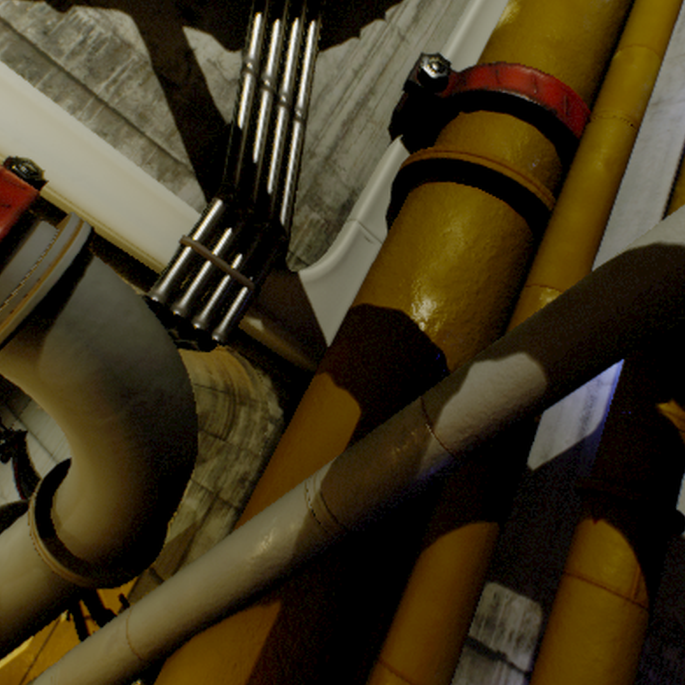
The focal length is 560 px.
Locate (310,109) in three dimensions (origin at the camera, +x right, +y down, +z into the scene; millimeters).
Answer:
(-168, -1305, 3020)

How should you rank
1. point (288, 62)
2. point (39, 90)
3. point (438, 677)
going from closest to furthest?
1. point (438, 677)
2. point (39, 90)
3. point (288, 62)

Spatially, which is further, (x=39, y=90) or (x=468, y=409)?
(x=39, y=90)

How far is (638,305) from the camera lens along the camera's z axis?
1441 millimetres

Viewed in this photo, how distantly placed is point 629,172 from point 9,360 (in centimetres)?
291

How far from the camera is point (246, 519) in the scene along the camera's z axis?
2.41 meters

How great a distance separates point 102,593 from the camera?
340cm

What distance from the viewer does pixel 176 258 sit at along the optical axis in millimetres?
2526

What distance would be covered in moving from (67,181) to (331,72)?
1591 mm

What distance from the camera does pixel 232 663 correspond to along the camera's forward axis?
2107 mm

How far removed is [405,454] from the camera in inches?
69.3

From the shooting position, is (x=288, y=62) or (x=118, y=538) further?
(x=288, y=62)

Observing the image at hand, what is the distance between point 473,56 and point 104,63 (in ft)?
7.86

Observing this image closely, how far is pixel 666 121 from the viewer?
2.80 metres

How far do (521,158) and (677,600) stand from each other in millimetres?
1976

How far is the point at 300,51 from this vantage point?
9.23 feet

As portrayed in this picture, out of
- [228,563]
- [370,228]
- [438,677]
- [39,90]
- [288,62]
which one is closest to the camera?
[438,677]

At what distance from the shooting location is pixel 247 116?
265 cm

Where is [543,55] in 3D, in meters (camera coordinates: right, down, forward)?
(1.12, -1.59, 2.89)

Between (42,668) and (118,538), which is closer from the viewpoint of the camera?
(118,538)

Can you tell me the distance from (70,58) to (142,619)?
7.45 feet

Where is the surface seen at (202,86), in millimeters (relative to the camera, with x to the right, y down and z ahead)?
(-673, -1253, 2668)

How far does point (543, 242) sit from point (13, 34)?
2352 millimetres
